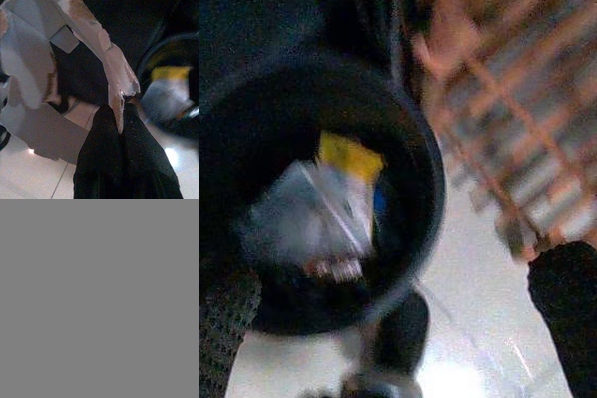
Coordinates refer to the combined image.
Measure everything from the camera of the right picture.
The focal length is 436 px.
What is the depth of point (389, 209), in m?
0.476
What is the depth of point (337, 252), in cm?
46.4
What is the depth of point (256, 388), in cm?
60.9
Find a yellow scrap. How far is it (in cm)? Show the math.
Position in the image: (352, 158)
Edges: (319, 143), (379, 170)
Span in the image = √((379 - 319)² + (170 - 143)²) = 66 px
Actual span ≈ 7.1 cm
Depth = focal length × actual span / span in the image = 436 × 7.1 / 66 = 46.9 cm
